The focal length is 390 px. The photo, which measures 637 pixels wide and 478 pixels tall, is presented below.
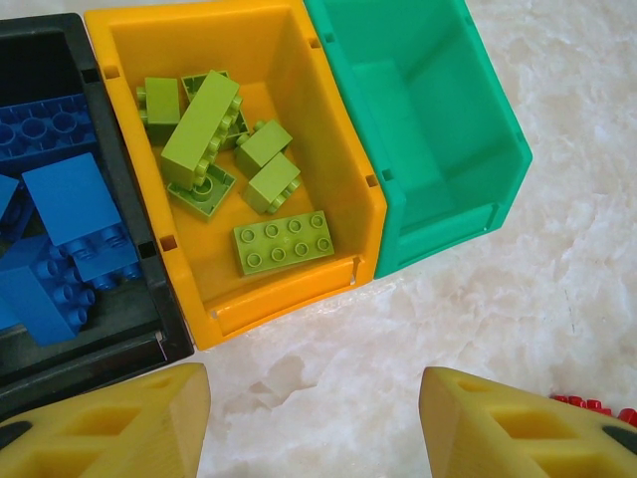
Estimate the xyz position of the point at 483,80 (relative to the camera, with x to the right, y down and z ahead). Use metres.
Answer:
(0.118, -0.112, 0.268)

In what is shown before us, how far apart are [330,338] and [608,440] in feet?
0.739

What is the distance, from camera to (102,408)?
71mm

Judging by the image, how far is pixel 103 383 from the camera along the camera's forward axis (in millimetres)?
207

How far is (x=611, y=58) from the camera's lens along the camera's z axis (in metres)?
0.438

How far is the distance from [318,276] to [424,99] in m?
0.185

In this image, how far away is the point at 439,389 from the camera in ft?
0.267

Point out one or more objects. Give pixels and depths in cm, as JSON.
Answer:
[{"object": "green bin", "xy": [428, 129], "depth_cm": 33.0}]

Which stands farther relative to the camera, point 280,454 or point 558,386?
point 558,386

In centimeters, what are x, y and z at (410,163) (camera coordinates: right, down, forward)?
(8.2, -6.5, 32.5)

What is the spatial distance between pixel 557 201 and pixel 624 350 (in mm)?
151

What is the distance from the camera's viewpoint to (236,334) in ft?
0.749

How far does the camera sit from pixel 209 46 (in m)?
0.235

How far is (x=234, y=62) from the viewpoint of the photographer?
10.25 inches

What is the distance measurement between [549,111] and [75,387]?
0.460 meters

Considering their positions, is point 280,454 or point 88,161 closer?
point 88,161

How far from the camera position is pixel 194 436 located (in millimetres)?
85

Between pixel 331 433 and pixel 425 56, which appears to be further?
pixel 425 56
